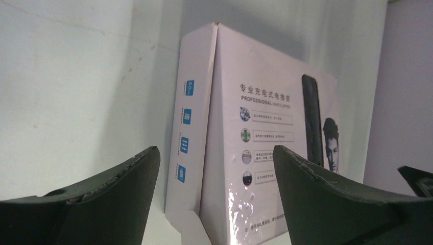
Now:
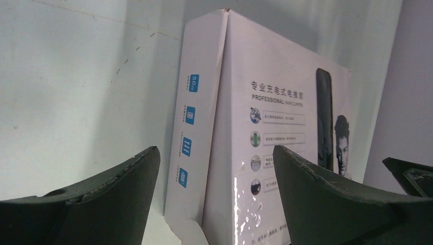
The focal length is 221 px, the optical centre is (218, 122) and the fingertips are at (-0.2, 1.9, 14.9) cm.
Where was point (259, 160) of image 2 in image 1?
[249, 154]
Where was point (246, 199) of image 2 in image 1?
[239, 189]
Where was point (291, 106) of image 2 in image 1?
[278, 107]
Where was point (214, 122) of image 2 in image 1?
[208, 121]
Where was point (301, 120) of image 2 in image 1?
[288, 120]
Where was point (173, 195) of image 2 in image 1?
[173, 191]
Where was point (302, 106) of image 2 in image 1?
[289, 108]
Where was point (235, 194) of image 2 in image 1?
[228, 185]
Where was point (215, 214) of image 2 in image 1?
[211, 204]
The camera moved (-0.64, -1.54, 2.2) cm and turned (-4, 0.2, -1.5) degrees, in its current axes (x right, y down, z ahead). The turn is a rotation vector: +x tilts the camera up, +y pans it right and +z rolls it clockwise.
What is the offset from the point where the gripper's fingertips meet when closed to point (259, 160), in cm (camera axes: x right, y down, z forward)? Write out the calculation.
Same point in image 1: (249, 154)
Lens distortion: small
Without the rotation = (249, 154) rotated by (4, -0.2, 1.5) degrees = (247, 139)
Shift in y = 139 - 160 = -21 px
Pixels from centre = 139 - 122 = 17 px
Depth = (focal length * move down - pixels from centre * move ahead) / shift = (221 * (-1.54) - 17 * 2.2) / (-21) = (-340.34 - 37.4) / (-21) = -377.74 / (-21) = 18.0 cm
Right of the camera = (x - centre x) * depth / focal length = (259 - 218) * 18.0 / 221 = 3.3 cm
Down from the camera = (y - centre y) * depth / focal length = (160 - 122) * 18.0 / 221 = 3.1 cm
From the fingertips = (right, down, depth) - fingertips = (3.3, 3.1, 18.0) - (-0.2, 1.9, 14.9) = (3.5, 1.2, 3.1) cm
Between the fingers? no
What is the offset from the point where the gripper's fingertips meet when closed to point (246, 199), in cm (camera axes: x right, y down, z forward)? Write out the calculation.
Same point in image 1: (239, 189)
Lens distortion: small
Without the rotation = (239, 189) rotated by (4, -0.2, 1.5) degrees = (236, 173)
Shift in y = 173 - 199 = -26 px
Pixels from centre = 173 - 122 = 51 px
Depth = (focal length * move down - pixels from centre * move ahead) / shift = (221 * (-1.54) - 51 * 2.2) / (-26) = (-340.34 - 112.2) / (-26) = -452.54 / (-26) = 17.4 cm
Right of the camera = (x - centre x) * depth / focal length = (246 - 218) * 17.4 / 221 = 2.2 cm
Down from the camera = (y - centre y) * depth / focal length = (199 - 122) * 17.4 / 221 = 6.1 cm
From the fingertips = (right, down, depth) - fingertips = (2.2, 6.1, 17.4) - (-0.2, 1.9, 14.9) = (2.4, 4.2, 2.5) cm
Between the fingers? no
